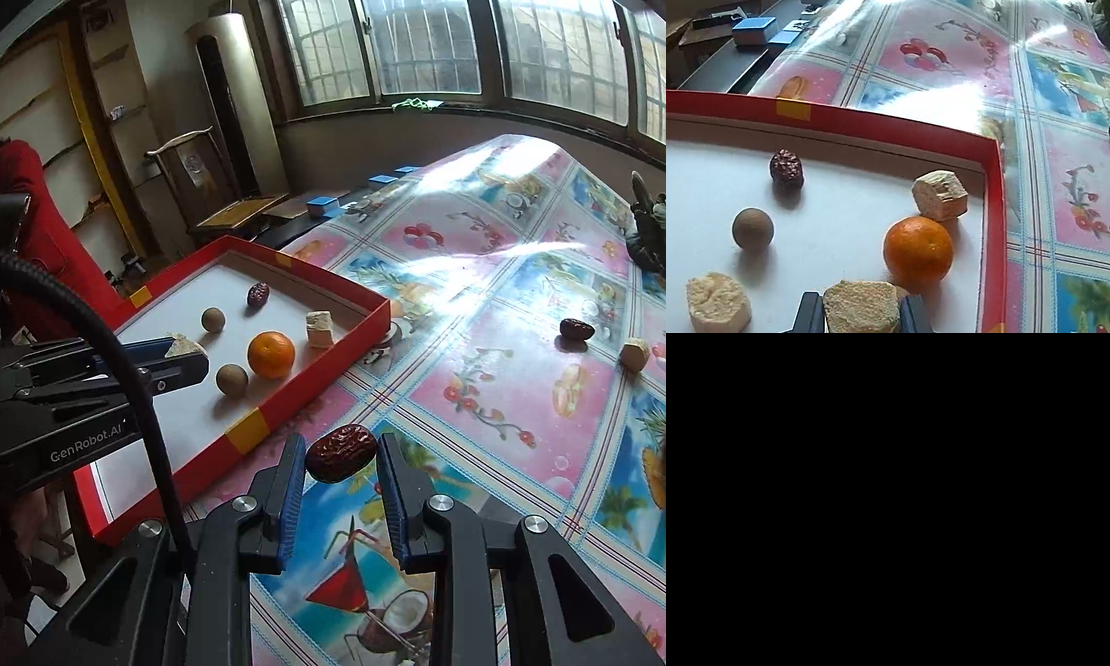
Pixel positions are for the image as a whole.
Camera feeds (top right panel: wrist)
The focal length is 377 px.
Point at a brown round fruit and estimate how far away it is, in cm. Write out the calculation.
Position in the image: (751, 228)
Edge pixels: (753, 207), (753, 253)
Size in pixels = 253 − 207 = 46 px
Actual size ≈ 2.3 cm
Distance from the camera = focal length × actual size ÷ size in pixels = 377 × 2.3 ÷ 46 = 18.8 cm
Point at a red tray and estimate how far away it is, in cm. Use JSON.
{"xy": [992, 245], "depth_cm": 18.8}
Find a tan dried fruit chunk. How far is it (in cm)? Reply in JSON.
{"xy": [861, 314], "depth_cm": 11.6}
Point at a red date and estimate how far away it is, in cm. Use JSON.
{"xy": [785, 167], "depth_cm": 21.2}
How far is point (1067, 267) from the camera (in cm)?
19.9
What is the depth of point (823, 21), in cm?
33.1
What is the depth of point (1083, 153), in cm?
26.2
